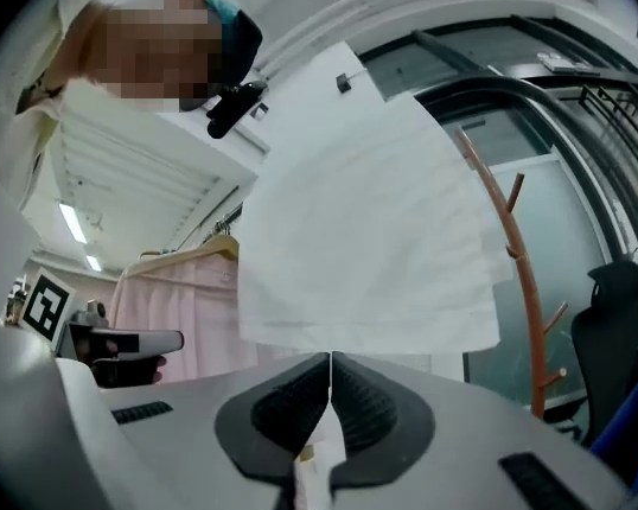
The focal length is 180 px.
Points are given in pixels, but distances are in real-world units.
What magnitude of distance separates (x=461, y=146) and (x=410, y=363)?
0.664 m

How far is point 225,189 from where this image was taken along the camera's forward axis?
162.2 centimetres

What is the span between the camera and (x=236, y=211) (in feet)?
1.530

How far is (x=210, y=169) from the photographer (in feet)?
4.060

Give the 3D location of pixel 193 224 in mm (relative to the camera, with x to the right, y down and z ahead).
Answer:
(-1588, -396, 2044)

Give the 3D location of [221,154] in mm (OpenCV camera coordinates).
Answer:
(-709, -725, 1137)

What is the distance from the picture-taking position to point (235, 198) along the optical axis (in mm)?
1520

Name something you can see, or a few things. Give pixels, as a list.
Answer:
- wooden coat stand (524, 273)
- dark chair (613, 308)

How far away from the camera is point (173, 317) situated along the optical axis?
31.4 cm

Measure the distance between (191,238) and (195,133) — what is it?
5.320 feet

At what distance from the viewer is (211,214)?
6.114 ft

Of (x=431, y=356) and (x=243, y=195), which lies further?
(x=243, y=195)

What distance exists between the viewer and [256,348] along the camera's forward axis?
456mm

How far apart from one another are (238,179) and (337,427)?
1707 millimetres

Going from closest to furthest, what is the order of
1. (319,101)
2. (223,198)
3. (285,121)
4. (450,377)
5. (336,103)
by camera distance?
(450,377)
(336,103)
(319,101)
(285,121)
(223,198)

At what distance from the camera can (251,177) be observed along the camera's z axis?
138.1cm

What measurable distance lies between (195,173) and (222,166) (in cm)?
63.8

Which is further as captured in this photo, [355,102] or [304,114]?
[304,114]
